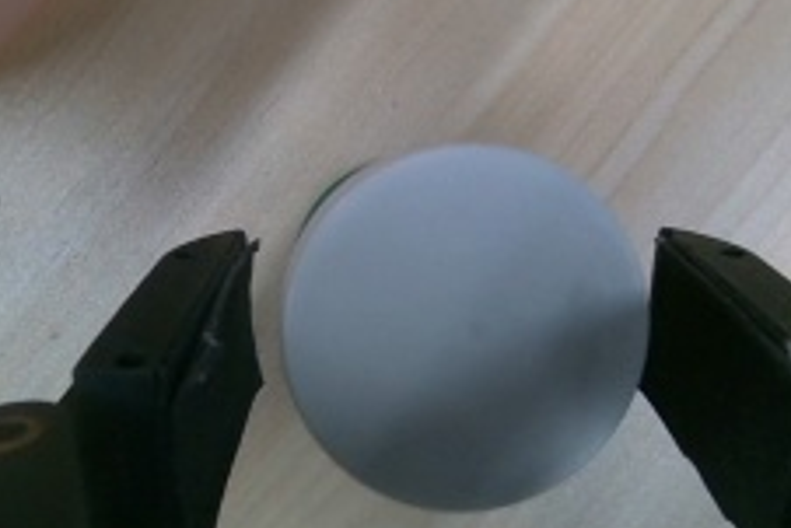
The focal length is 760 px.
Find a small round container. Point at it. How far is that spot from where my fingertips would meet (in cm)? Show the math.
Where the fingertips would meet: at (443, 288), depth ≈ 11.4 cm
Small round container: at (463, 333), depth ≈ 8.0 cm
Ahead = object depth − fingertip depth = 8.0 − 11.4 = -3.4 cm
Right of the fingertips ≈ -0.1 cm
Down from the fingertips ≈ 0.3 cm
Distance = √(ahead² + right² + down²) = √((-3.4)² + (-0.1)² + 0.3²) = 3.4 cm
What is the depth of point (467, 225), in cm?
7.6
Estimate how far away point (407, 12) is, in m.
0.132
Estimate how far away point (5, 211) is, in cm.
12.7
